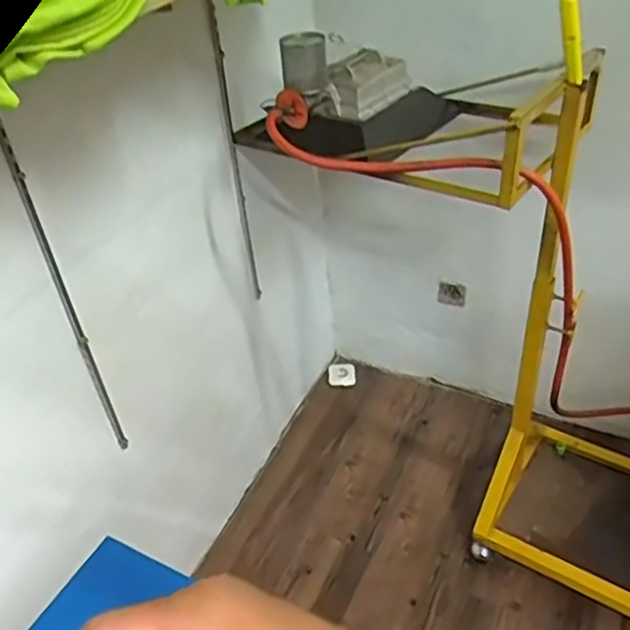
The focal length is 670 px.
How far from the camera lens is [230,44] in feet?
4.19

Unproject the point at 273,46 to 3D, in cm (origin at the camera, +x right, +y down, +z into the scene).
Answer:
(-8.3, -53.4, 132.5)

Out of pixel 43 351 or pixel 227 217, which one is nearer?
pixel 43 351

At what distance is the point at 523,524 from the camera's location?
1580mm

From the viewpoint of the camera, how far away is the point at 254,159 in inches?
68.58

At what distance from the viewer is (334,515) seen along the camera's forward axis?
1.74 m

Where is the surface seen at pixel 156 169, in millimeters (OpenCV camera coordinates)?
(-299, -275, 1260)

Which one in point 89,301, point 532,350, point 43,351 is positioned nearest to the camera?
point 43,351

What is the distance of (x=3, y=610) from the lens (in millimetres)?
1094

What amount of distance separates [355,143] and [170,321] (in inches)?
20.40

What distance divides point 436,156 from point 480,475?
3.327 ft

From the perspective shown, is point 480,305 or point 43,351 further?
point 480,305

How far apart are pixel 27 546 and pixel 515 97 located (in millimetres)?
1214

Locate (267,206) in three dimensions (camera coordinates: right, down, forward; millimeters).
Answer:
(-107, -246, 1509)

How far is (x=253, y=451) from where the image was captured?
175.7 centimetres

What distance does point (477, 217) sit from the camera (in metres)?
1.48

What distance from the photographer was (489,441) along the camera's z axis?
1.93 m

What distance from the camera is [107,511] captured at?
127.4 cm

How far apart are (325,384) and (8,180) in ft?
4.34

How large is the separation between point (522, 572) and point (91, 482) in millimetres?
968

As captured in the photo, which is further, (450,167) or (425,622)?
(425,622)

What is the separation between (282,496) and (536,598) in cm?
64.3

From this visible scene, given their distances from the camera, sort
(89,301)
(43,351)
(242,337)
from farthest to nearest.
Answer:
(242,337), (89,301), (43,351)
